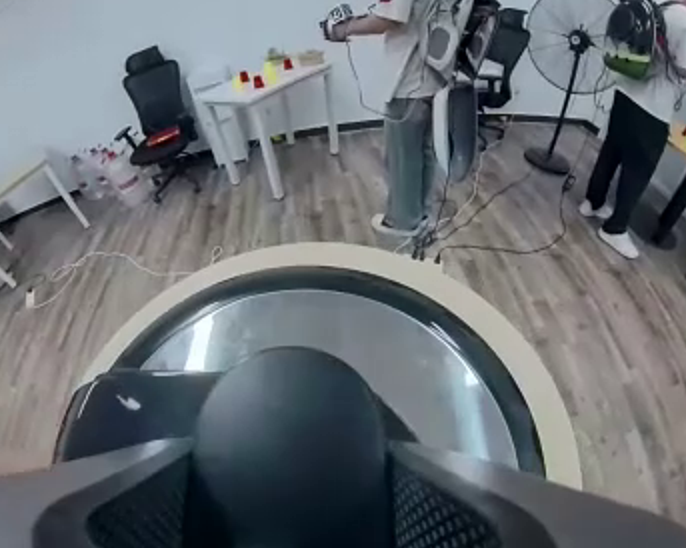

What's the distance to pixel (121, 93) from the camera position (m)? The depth is 2.16 m.
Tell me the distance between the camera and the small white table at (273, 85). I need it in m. The camera is 1.74 m from the small white table at (273, 85).
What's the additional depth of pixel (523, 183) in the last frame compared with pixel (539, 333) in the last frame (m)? 0.85 m farther.
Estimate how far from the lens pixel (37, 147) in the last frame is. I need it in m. It's 2.19 m away.
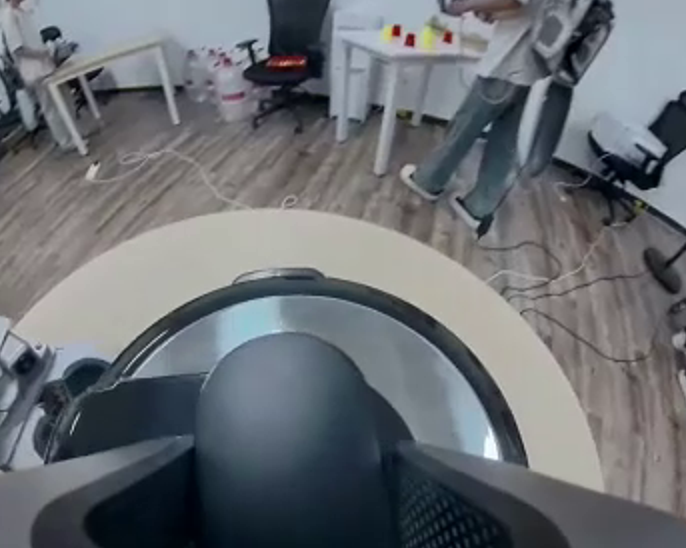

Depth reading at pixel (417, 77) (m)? Roughly 2.33 m.
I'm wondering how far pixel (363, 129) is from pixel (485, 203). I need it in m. Just about 1.31 m.
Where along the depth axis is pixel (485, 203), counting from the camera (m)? Looks like 1.65 m.
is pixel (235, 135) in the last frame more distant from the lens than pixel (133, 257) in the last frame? yes
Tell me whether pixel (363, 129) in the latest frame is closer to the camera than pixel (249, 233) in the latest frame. no
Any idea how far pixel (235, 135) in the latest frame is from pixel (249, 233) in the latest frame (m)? It's about 2.22 m.
